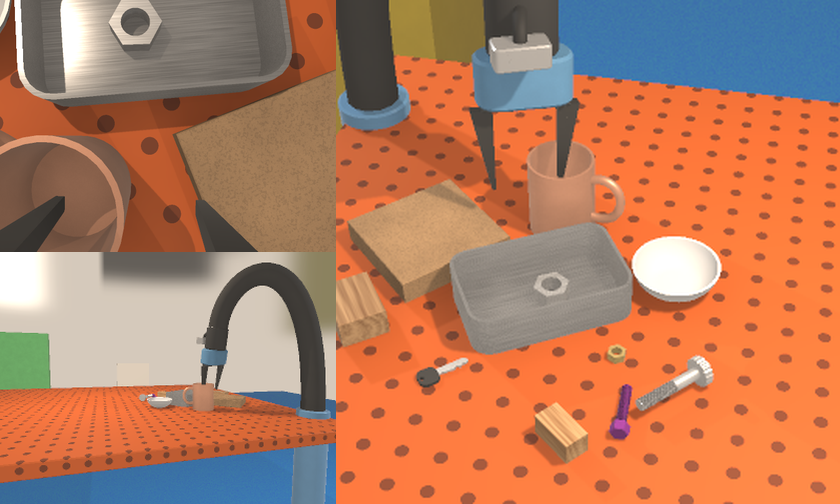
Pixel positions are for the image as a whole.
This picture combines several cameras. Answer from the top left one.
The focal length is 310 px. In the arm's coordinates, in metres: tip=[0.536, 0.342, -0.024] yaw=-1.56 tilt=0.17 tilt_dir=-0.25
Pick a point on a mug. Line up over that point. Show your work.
Mug: at (37, 181)
Where the gripper would land: (133, 185)
Offset right in the image ≈ -0.066 m
Offset up in the image ≈ 0.003 m
Image right, in the arm's axes = (cos(yaw), sin(yaw)) = (cos(-1.56), sin(-1.56)) = (0.011, -1.000)
Image up, in the arm's axes = (-sin(yaw), cos(yaw)) = (1.000, 0.011)
Move = offset right × image right + offset up × image up = -0.066 × (0.011, -1.000) + 0.003 × (1.000, 0.011) = (0.002, 0.066) m
Target = tip + move = (0.536, 0.342) + (0.002, 0.066) = (0.538, 0.408) m
Distance to move = √(0.002² + 0.066²) = 0.066 m
Already lined up (within 0.02 m)? 0.066 ≥ 0.02, so no
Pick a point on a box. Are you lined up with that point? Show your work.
Box: at (304, 172)
Where the gripper would land: (133, 185)
Offset right in the image ≈ 0.110 m
Offset up in the image ≈ 0.015 m
Image right, in the arm's axes = (cos(yaw), sin(yaw)) = (cos(-1.56), sin(-1.56)) = (0.011, -1.000)
Image up, in the arm's axes = (-sin(yaw), cos(yaw)) = (1.000, 0.011)
Move = offset right × image right + offset up × image up = 0.110 × (0.011, -1.000) + 0.015 × (1.000, 0.011) = (0.016, -0.110) m
Target = tip + move = (0.536, 0.342) + (0.016, -0.110) = (0.552, 0.232) m
Distance to move = √(0.016² + (-0.110)²) = 0.111 m
Lined up (within 0.02 m)? 0.111 ≥ 0.02, so no
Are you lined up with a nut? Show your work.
Nut: at (129, 12)
Where the gripper would land: (133, 185)
Offset right in the image ≈ -0.005 m
Offset up in the image ≈ 0.123 m
Image right, in the arm's axes = (cos(yaw), sin(yaw)) = (cos(-1.56), sin(-1.56)) = (0.011, -1.000)
Image up, in the arm's axes = (-sin(yaw), cos(yaw)) = (1.000, 0.011)
Move = offset right × image right + offset up × image up = -0.005 × (0.011, -1.000) + 0.123 × (1.000, 0.011) = (0.123, 0.006) m
Target = tip + move = (0.536, 0.342) + (0.123, 0.006) = (0.659, 0.348) m
Distance to move = √(0.123² + 0.006²) = 0.123 m
Lined up (within 0.02 m)? 0.123 ≥ 0.02, so no
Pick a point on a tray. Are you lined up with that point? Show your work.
Tray: at (192, 41)
Where the gripper would land: (133, 185)
Offset right in the image ≈ 0.042 m
Offset up in the image ≈ 0.106 m
Image right, in the arm's axes = (cos(yaw), sin(yaw)) = (cos(-1.56), sin(-1.56)) = (0.011, -1.000)
Image up, in the arm's axes = (-sin(yaw), cos(yaw)) = (1.000, 0.011)
Move = offset right × image right + offset up × image up = 0.042 × (0.011, -1.000) + 0.106 × (1.000, 0.011) = (0.106, -0.041) m
Target = tip + move = (0.536, 0.342) + (0.106, -0.041) = (0.642, 0.301) m
Distance to move = √(0.106² + (-0.041)²) = 0.114 m
Lined up (within 0.02 m)? 0.114 ≥ 0.02, so no
